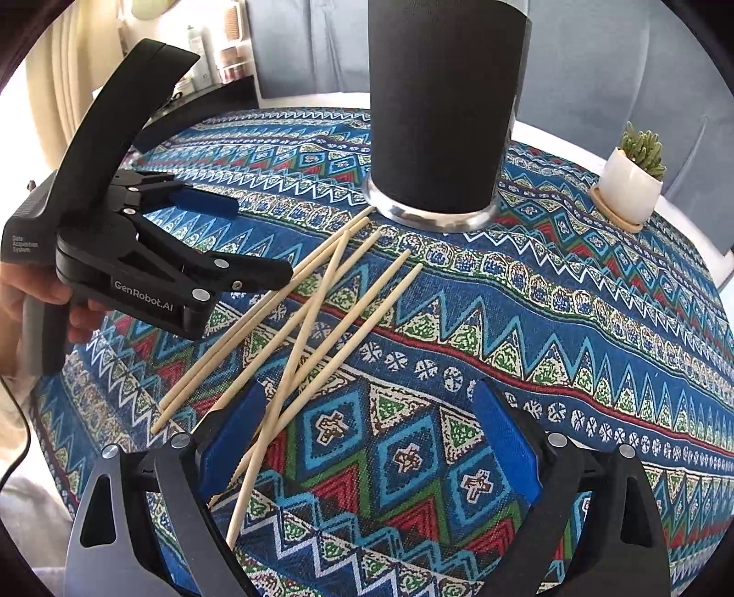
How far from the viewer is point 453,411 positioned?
11.8 cm

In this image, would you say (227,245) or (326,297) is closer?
(326,297)

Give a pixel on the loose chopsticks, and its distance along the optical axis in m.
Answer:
(312, 303), 0.153 m

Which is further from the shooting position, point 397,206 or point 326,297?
point 397,206

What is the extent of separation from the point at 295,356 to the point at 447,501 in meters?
0.10

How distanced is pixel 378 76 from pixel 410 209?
0.10 meters

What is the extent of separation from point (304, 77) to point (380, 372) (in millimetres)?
630

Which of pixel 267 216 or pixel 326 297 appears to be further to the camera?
pixel 267 216

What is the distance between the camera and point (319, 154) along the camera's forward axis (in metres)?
0.27

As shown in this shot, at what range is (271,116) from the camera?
0.39m

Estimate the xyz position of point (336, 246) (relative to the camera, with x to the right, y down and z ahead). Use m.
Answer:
(-0.019, -0.038, 0.178)

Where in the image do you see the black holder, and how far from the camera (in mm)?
(439,114), 130 mm

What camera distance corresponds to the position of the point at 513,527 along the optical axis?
0.08 metres

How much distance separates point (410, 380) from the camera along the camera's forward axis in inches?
5.03

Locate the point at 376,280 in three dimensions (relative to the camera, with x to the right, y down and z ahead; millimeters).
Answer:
(6, -14, 163)

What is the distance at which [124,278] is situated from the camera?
74mm

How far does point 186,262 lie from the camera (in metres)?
0.10

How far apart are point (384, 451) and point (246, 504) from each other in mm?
67

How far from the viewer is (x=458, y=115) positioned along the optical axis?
0.13 metres
